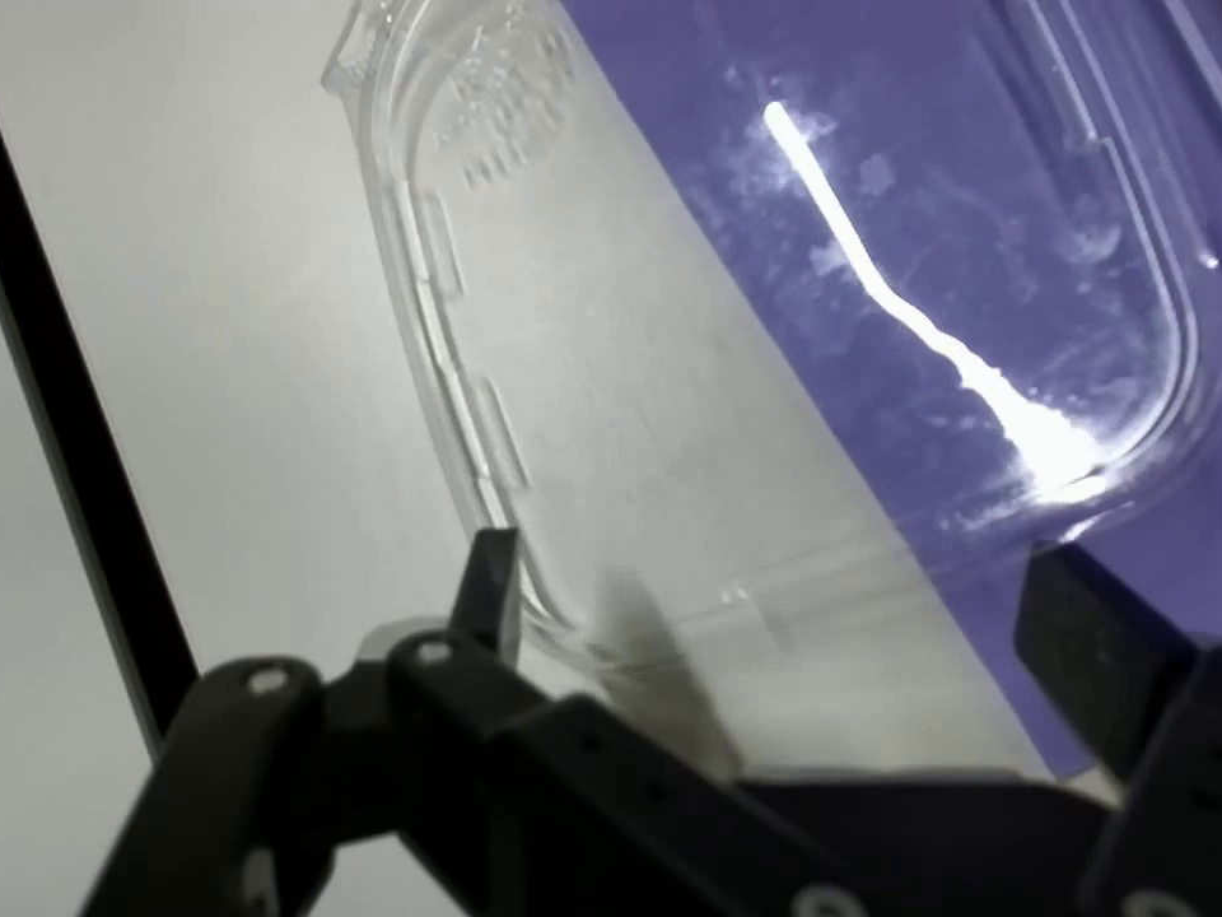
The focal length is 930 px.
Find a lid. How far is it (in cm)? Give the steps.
Location: (796, 252)
Endpoints: (409, 347), (1183, 205)
Span in the image = sqrt((1183 - 409)^2 + (347 - 205)^2) = 787 px
Actual span: about 16.5 cm
Distance = focal length * actual span / span in the image = 930 * 16.5 / 787 = 19.5 cm
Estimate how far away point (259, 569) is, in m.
0.220
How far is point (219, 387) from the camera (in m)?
0.229
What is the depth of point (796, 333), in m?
0.199
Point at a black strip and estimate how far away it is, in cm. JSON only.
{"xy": [101, 507], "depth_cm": 23.3}
